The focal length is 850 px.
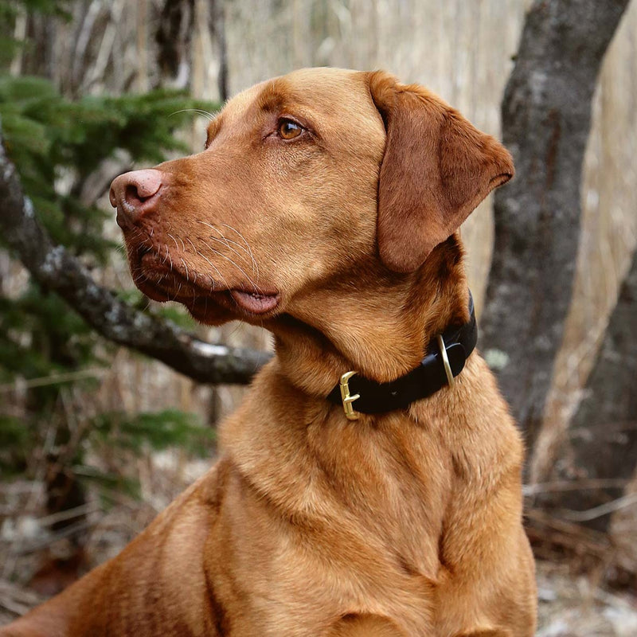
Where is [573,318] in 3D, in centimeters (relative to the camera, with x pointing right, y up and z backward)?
(192, 0, -638)

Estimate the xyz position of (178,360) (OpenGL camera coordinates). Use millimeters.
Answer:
(-594, -178, -3605)

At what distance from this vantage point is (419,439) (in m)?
2.50

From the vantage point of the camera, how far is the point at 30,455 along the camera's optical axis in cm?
447

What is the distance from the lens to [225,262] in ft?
7.72

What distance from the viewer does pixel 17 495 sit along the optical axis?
17.3 feet

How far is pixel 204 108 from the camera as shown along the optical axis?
12.2ft

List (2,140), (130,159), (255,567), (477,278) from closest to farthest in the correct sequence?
(255,567), (2,140), (130,159), (477,278)

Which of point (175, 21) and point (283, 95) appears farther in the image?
point (175, 21)

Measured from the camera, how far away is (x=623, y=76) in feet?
20.7

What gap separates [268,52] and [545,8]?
233 cm

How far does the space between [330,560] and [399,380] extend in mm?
553

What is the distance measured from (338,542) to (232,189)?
1043 mm

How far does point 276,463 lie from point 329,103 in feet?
3.62

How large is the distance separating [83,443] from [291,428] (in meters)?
2.39

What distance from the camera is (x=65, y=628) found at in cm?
291

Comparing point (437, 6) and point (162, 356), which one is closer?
point (162, 356)

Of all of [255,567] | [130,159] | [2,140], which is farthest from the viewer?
[130,159]

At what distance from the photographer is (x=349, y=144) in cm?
256

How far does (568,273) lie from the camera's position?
4344 millimetres

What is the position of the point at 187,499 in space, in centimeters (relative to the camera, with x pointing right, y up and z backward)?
(-44, -60, -282)

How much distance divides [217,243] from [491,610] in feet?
4.24

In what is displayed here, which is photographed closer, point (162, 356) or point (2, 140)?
point (2, 140)
